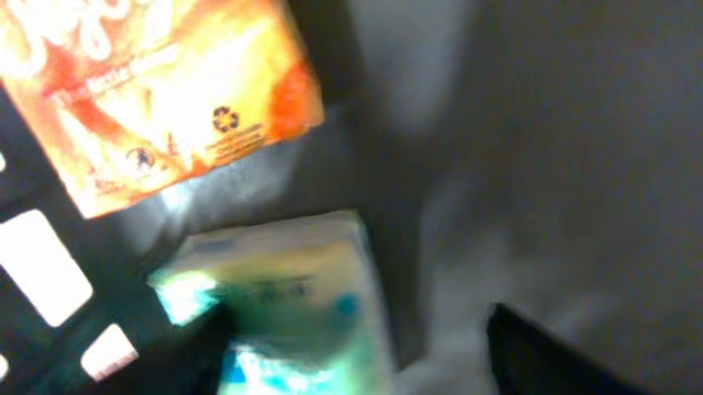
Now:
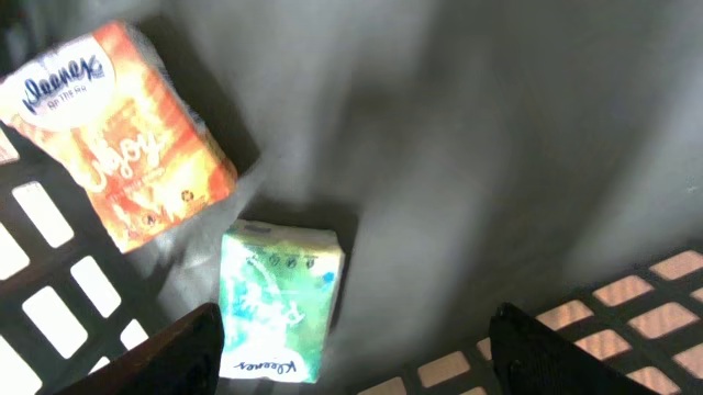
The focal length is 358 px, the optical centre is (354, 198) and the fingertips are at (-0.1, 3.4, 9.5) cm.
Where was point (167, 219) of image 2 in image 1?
[179, 165]
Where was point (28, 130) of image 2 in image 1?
out of view
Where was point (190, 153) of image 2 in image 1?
[243, 20]
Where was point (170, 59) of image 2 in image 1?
out of view
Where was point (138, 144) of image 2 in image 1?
out of view
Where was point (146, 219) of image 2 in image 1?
[135, 159]
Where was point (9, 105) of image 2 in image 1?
out of view
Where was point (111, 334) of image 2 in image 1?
[65, 354]
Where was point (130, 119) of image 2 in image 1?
out of view
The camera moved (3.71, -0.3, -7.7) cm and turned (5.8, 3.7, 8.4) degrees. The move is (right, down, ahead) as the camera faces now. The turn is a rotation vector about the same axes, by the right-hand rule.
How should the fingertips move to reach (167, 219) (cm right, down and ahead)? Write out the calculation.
Same point in image 1: (179, 165)
Lens distortion: small
Corrected for the turn = (179, 165) rotated by (-5.8, -3.7, -8.4) degrees = (149, 229)
Shift in x = 149 - 167 = -18 px
Pixels from centre = 149 - 354 = -205 px
Depth = (focal length × move right - pixels from centre × move ahead) / shift = (358 × 3.71 - (-205) × (-7.7)) / (-18) = (1328.18 - 1578.5) / (-18) = -250.32 / (-18) = 13.9 cm
Right of the camera = (x - centre x) × depth / focal length = (167 - 354) × 13.9 / 358 = -7.3 cm
Down from the camera = (y - centre y) × depth / focal length = (219 - 198) × 13.9 / 358 = 0.8 cm
Offset = (right, down, depth) - fingertips = (-7.3, 0.8, 13.9) - (-0.1, 3.4, 9.5) = (-7.2, -2.6, 4.4) cm
Is that point where the fingertips would close? no
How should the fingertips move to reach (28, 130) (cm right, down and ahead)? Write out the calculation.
Same point in image 1: out of view, so can't triangulate
Depth by eye ≈ 12.4 cm
Right of the camera ≈ -11.5 cm
Down from the camera ≈ -2.4 cm
Offset = (right, down, depth) - fingertips = (-11.5, -2.4, 12.4) - (-0.1, 3.4, 9.5) = (-11.4, -5.8, 2.9) cm
Is that point where the fingertips would close? no
